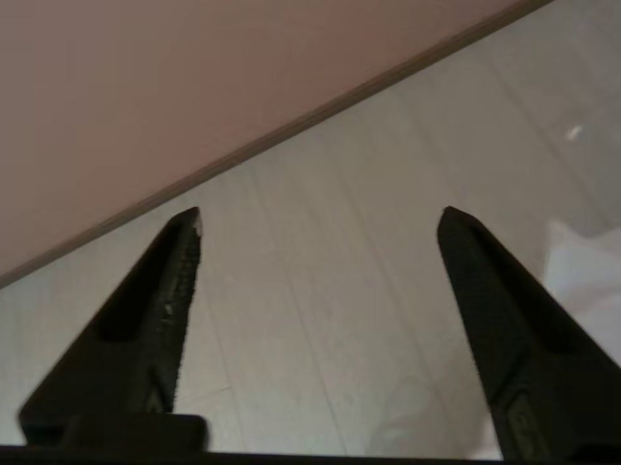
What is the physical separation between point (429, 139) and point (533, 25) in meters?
0.32

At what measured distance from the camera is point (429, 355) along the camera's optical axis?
786mm

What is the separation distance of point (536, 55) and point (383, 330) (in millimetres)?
640

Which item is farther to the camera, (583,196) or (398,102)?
(398,102)

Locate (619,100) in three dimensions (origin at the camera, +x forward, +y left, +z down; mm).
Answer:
(818, -566, -243)

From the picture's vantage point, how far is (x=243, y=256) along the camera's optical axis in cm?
95.1

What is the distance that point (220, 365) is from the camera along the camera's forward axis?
87.9 centimetres

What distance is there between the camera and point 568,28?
89.2 centimetres

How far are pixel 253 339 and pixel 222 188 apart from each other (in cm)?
37.9

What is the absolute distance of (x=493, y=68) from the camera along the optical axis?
915 millimetres

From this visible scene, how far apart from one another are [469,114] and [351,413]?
641 mm

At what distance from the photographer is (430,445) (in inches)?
28.61

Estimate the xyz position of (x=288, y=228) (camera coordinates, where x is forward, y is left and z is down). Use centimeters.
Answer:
(94.1, 5.0, -0.9)

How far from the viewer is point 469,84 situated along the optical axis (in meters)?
0.92

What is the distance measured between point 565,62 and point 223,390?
0.95 m

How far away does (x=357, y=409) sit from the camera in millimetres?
780

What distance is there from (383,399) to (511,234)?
14.96 inches

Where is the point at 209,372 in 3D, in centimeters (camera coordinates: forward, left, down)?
(87.6, 21.2, 29.6)

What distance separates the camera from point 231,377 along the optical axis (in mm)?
870
